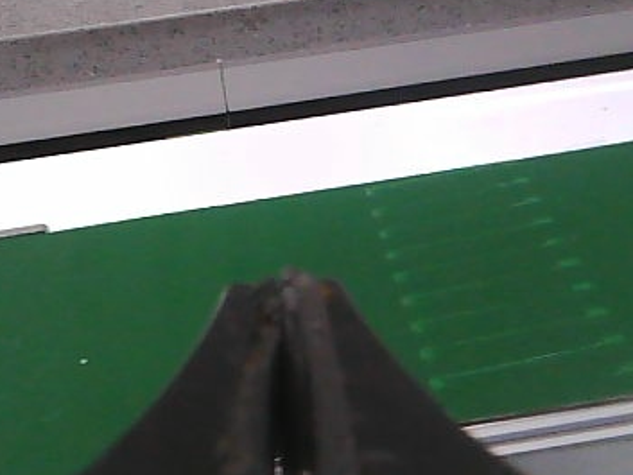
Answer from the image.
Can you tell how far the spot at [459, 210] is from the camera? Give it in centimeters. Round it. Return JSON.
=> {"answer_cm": 43}
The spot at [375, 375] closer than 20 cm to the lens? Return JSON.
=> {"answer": true}
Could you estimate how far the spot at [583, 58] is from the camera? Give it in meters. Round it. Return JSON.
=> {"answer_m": 0.63}
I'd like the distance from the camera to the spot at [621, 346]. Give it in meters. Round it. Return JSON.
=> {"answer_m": 0.36}
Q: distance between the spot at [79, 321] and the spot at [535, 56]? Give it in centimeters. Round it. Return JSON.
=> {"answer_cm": 38}
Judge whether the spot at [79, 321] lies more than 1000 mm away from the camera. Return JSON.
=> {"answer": false}
